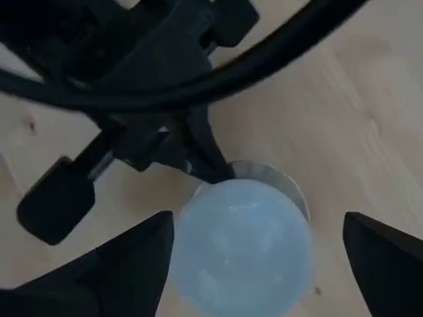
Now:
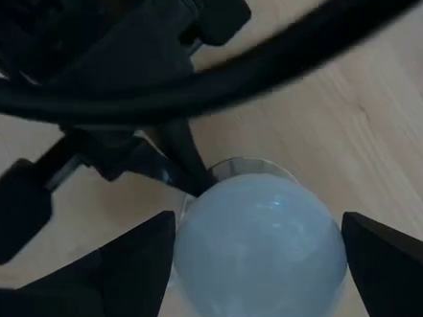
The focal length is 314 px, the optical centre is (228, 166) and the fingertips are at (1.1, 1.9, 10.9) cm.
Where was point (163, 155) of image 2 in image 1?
[186, 148]
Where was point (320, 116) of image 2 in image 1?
[332, 124]
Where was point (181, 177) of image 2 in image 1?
[203, 168]
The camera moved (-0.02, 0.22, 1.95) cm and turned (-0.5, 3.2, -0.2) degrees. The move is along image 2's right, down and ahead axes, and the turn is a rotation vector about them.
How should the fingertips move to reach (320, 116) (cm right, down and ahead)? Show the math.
Match in image 1: (332, 124)
Lens distortion: small
Corrected for the turn = (332, 124) rotated by (0.5, -3.2, 0.2) degrees = (313, 122)
Parallax in x = 313 - 320 = -7 px, too small to triangulate
Depth ≈ 24.4 cm
Right of the camera = (x - centre x) · depth / focal length = (320 - 228) · 24.4 / 314 = 7.1 cm
Down from the camera = (y - centre y) · depth / focal length = (116 - 166) · 24.4 / 314 = -3.9 cm
Offset = (right, down, depth) - fingertips = (7.1, -3.9, 24.4) - (1.1, 1.9, 10.9) = (6.0, -5.8, 13.5) cm
If I closed now, would that point be between the fingertips? no
